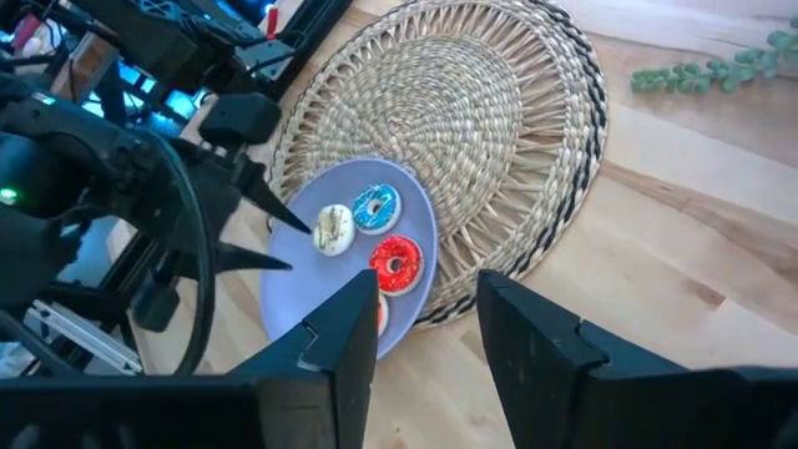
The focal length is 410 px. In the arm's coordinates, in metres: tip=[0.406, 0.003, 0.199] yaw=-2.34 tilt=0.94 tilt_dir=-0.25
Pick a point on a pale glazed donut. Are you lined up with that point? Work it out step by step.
Pale glazed donut: at (333, 230)
Spot straight below the gripper: (591, 355)
Offset right in the picture ≈ -0.200 m
Offset up in the picture ≈ 0.123 m
Picture right, in the arm's axes = (cos(yaw), sin(yaw)) = (cos(-2.34), sin(-2.34)) = (-0.696, -0.718)
Picture up, in the arm's axes = (-sin(yaw), cos(yaw)) = (0.718, -0.696)
Move = offset right × picture right + offset up × picture up = -0.200 × (-0.696, -0.718) + 0.123 × (0.718, -0.696) = (0.228, 0.058) m
New position = tip + move = (0.406, 0.003) + (0.228, 0.058) = (0.634, 0.061) m
Distance to move = √(0.228² + 0.058²) = 0.235 m
Lined up (within 0.02 m)? 0.235 ≥ 0.02, so no
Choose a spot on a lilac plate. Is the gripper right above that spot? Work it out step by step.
Lilac plate: at (294, 291)
Spot straight below the gripper: (591, 355)
Offset right in the picture ≈ -0.256 m
Offset up in the picture ≈ 0.073 m
Picture right, in the arm's axes = (cos(yaw), sin(yaw)) = (cos(-2.34), sin(-2.34)) = (-0.696, -0.718)
Picture up, in the arm's axes = (-sin(yaw), cos(yaw)) = (0.718, -0.696)
Move = offset right × picture right + offset up × picture up = -0.256 × (-0.696, -0.718) + 0.073 × (0.718, -0.696) = (0.231, 0.133) m
New position = tip + move = (0.406, 0.003) + (0.231, 0.133) = (0.637, 0.136) m
Distance to move = √(0.231² + 0.133²) = 0.267 m
Lined up (within 0.02 m)? 0.267 ≥ 0.02, so no
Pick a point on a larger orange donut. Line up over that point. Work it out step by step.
Larger orange donut: at (397, 261)
Spot straight below the gripper: (591, 355)
Offset right in the picture ≈ -0.134 m
Offset up in the picture ≈ 0.083 m
Picture right, in the arm's axes = (cos(yaw), sin(yaw)) = (cos(-2.34), sin(-2.34)) = (-0.696, -0.718)
Picture up, in the arm's axes = (-sin(yaw), cos(yaw)) = (0.718, -0.696)
Move = offset right × picture right + offset up × picture up = -0.134 × (-0.696, -0.718) + 0.083 × (0.718, -0.696) = (0.153, 0.038) m
New position = tip + move = (0.406, 0.003) + (0.153, 0.038) = (0.559, 0.041) m
Distance to move = √(0.153² + 0.038²) = 0.158 m
Lined up before the move (within 0.02 m)? 0.158 ≥ 0.02, so no
